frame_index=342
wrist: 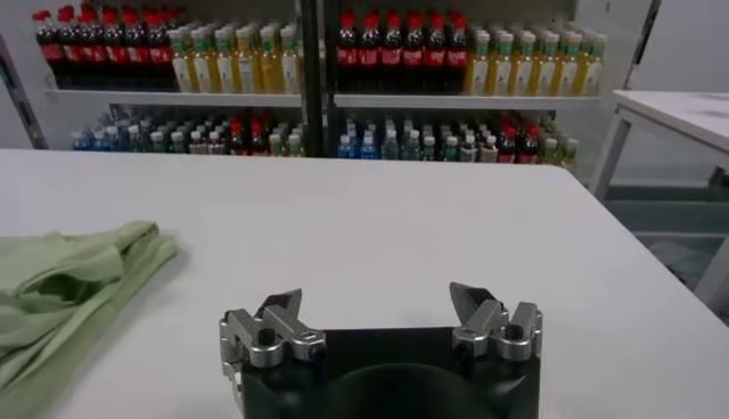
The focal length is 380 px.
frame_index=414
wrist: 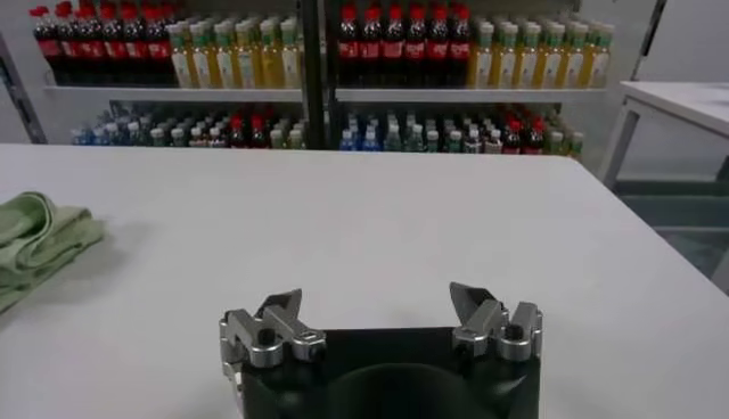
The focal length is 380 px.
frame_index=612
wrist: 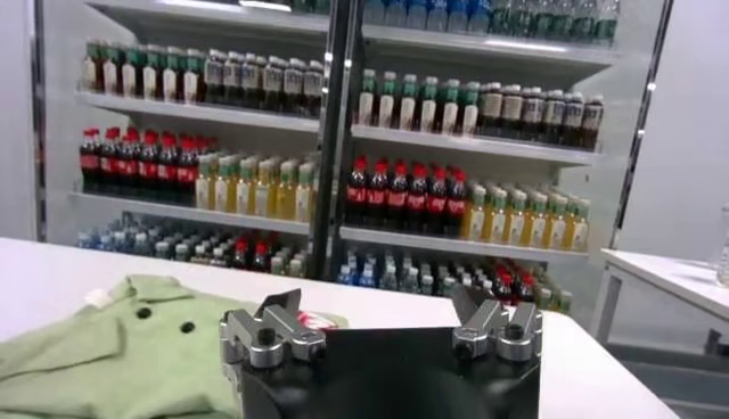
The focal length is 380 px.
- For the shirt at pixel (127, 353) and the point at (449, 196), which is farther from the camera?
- Farther: the point at (449, 196)
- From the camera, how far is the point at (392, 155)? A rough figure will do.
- Its depth is about 159 cm.
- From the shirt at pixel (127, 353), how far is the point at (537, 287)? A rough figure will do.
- 131 cm or so.
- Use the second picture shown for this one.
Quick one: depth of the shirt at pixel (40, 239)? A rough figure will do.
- The camera is 33 cm from the shirt at pixel (40, 239).
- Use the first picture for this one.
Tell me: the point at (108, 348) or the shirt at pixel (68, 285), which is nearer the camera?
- The point at (108, 348) is nearer.
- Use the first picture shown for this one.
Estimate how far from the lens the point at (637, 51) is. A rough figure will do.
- Roughly 109 cm from the viewpoint.
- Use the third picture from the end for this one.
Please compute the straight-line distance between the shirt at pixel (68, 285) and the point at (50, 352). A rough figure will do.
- approx 8 cm
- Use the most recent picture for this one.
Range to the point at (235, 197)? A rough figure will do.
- It's about 135 cm away.
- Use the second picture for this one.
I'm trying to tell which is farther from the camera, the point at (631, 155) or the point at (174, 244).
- The point at (631, 155) sits farther back.
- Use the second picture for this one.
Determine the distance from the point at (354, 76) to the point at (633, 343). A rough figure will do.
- Roughly 112 cm.
